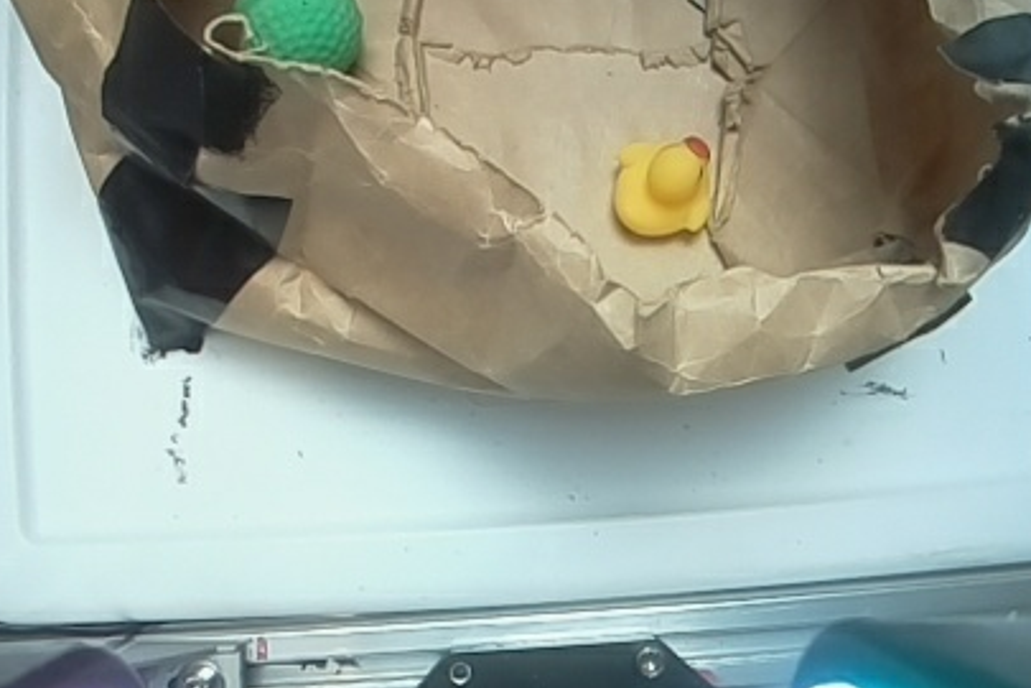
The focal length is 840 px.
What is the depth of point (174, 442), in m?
0.291
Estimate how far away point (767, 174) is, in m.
0.288
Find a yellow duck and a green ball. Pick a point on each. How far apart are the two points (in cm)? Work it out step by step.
Yellow duck: pixel (663, 192), depth ≈ 27.4 cm
Green ball: pixel (299, 11), depth ≈ 25.4 cm
Gap in the image plane ≈ 12.7 cm
Depth gap = 27.4 − 25.4 = 2.0 cm
Straight-line distance = √(gap in the image plane² + depth gap²) = √(12.7² + 2.0²) = 12.9 cm
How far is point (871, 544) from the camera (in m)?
0.282
